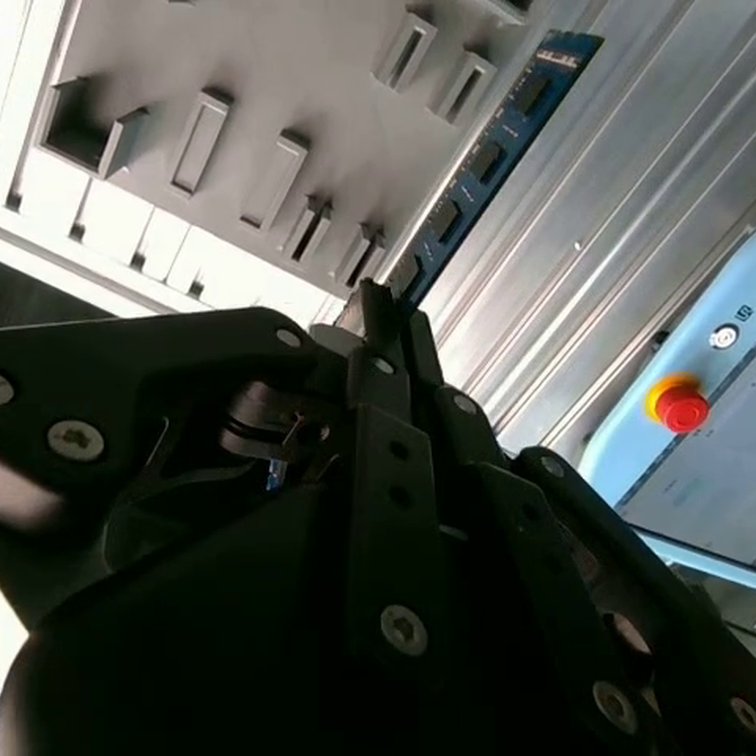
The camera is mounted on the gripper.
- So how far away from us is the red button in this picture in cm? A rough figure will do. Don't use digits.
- thirty-eight centimetres
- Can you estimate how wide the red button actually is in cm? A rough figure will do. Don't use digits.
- three centimetres
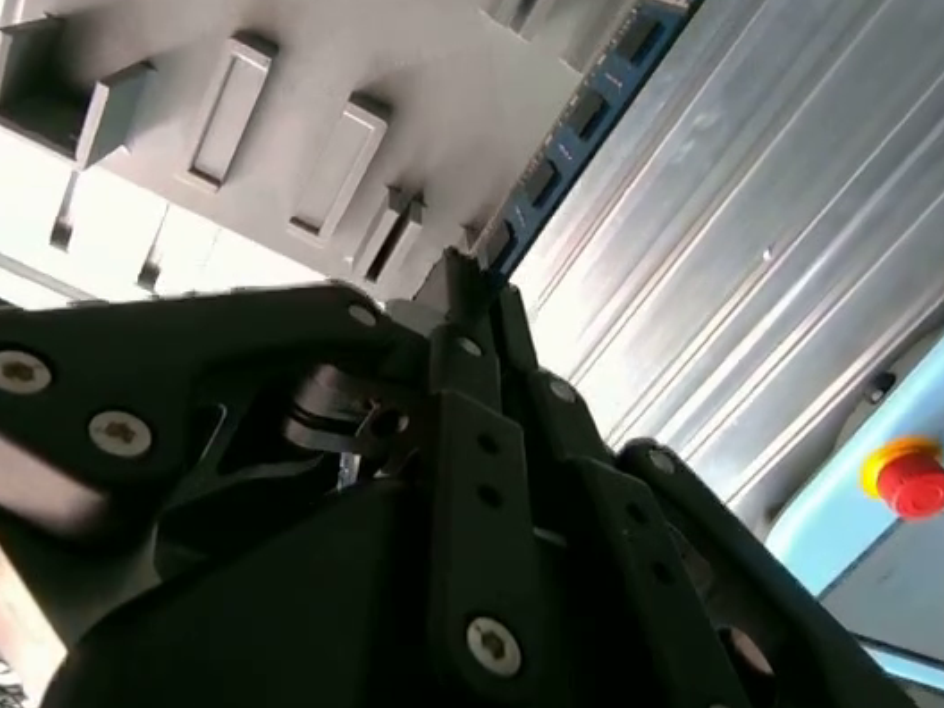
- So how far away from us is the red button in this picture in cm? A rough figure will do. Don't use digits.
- thirty-one centimetres
